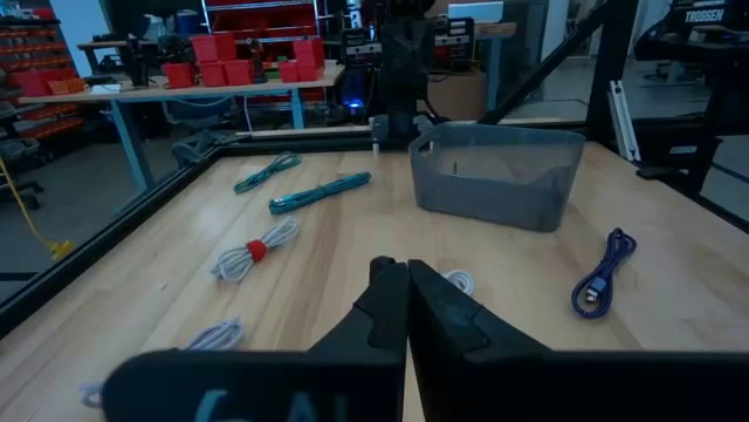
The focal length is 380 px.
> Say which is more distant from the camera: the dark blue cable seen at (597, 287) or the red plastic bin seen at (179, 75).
the red plastic bin
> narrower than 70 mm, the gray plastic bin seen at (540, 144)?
no
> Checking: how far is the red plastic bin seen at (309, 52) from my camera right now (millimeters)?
about 2035 mm
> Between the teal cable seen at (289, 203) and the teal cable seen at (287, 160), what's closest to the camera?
the teal cable seen at (289, 203)
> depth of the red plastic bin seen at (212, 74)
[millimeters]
about 2173 mm
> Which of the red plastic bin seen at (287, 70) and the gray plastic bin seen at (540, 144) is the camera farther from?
the red plastic bin
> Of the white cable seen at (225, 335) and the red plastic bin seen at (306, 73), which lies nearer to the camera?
the white cable
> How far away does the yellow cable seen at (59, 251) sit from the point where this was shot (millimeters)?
about 2119 mm
